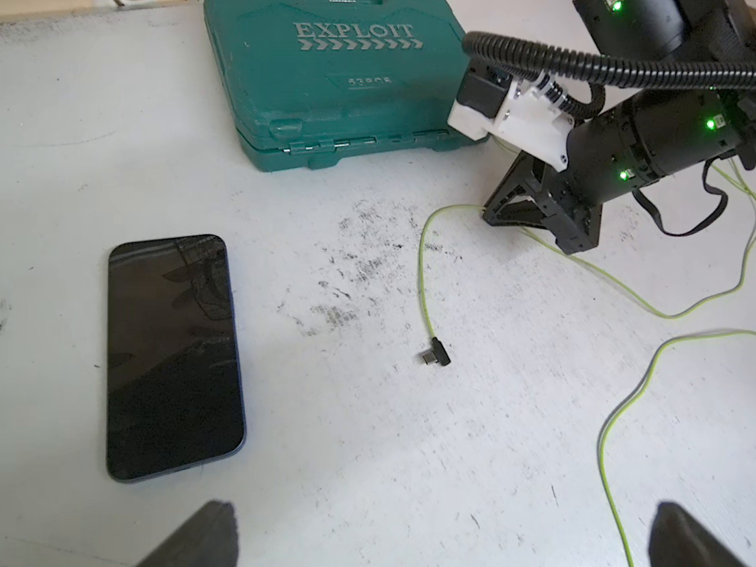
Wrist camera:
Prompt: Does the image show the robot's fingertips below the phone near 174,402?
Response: Yes.

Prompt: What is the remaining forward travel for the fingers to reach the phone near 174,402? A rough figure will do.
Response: The fingertips would come level with the phone near 174,402 after a forward move of 144 millimetres.

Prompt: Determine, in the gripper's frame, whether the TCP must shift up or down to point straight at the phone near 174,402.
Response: In the gripper's frame, pointing straight at the phone near 174,402 requires the gripper to move down.

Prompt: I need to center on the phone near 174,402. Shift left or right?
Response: Relative to my fingers, the phone near 174,402 is on my left.

